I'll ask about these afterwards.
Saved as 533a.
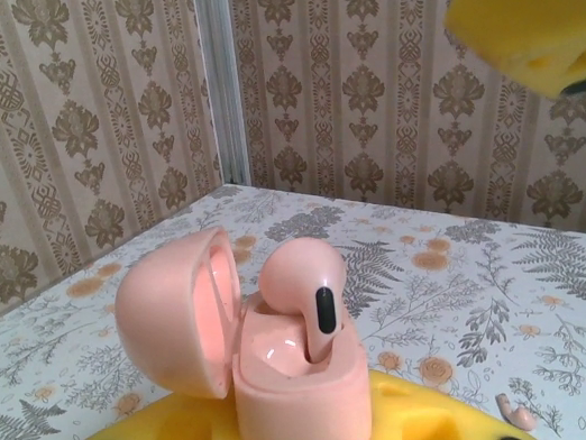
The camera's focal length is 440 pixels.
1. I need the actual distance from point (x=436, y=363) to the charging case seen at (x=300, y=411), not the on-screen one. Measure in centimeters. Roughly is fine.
Around 35 centimeters.
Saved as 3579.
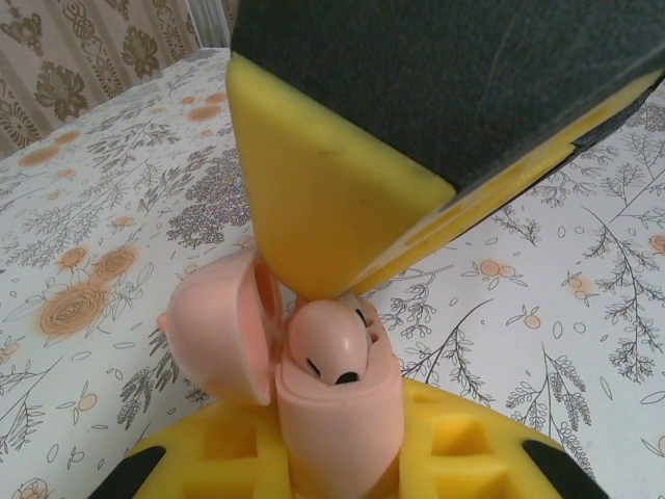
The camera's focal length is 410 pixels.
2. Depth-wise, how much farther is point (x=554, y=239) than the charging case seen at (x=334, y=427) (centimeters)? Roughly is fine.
Around 20 centimeters.
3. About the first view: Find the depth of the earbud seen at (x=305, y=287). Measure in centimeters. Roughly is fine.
Around 7 centimeters.
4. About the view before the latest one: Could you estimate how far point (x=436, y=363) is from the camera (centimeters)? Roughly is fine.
Around 37 centimeters.
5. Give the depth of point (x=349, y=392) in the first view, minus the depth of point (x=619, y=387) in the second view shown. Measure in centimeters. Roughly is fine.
-13 centimeters.
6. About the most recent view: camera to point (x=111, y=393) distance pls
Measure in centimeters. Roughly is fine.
Around 21 centimeters.
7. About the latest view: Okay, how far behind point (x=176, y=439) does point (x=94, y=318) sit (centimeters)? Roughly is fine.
Around 19 centimeters.
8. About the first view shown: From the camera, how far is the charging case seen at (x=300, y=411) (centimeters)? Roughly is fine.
Around 6 centimeters.
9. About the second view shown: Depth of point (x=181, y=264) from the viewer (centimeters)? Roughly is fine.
Around 28 centimeters.
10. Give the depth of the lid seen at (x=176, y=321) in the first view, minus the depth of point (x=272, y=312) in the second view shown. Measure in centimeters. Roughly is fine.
-2 centimeters.
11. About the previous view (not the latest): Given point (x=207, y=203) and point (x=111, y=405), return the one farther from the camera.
Point (x=207, y=203).
